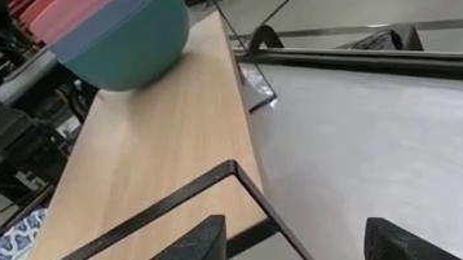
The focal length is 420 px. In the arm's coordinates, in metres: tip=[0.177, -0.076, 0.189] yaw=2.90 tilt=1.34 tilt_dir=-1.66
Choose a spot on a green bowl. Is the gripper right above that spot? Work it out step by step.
Green bowl: pixel (122, 62)
Going straight down, the gripper lands: below the image
Gap right in the image ≈ -0.186 m
Gap up in the image ≈ 0.345 m
Image right, in the arm's axes = (cos(yaw), sin(yaw)) = (cos(2.90), sin(2.90)) = (-0.971, 0.239)
Image up, in the arm's axes = (-sin(yaw), cos(yaw)) = (-0.239, -0.971)
Move = gap right · image right + gap up · image up = -0.186 · (-0.971, 0.239) + 0.345 · (-0.239, -0.971) = (0.098, -0.379) m
Goal = tip + move = (0.177, -0.076) + (0.098, -0.379) = (0.275, -0.455) m
Length of the move = √(0.098² + (-0.379)²) = 0.391 m
Lined up (within 0.02 m)? 0.391 ≥ 0.02, so no
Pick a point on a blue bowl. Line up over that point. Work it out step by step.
Blue bowl: pixel (111, 16)
Going straight down, the gripper lands: below the image
Gap right in the image ≈ -0.159 m
Gap up in the image ≈ 0.341 m
Image right, in the arm's axes = (cos(yaw), sin(yaw)) = (cos(2.90), sin(2.90)) = (-0.971, 0.239)
Image up, in the arm's axes = (-sin(yaw), cos(yaw)) = (-0.239, -0.971)
Move = gap right · image right + gap up · image up = -0.159 · (-0.971, 0.239) + 0.341 · (-0.239, -0.971) = (0.073, -0.369) m
Goal = tip + move = (0.177, -0.076) + (0.073, -0.369) = (0.250, -0.445) m
Length of the move = √(0.073² + (-0.369)²) = 0.376 m
Lined up to begin with (within 0.02 m)? 0.376 ≥ 0.02, so no
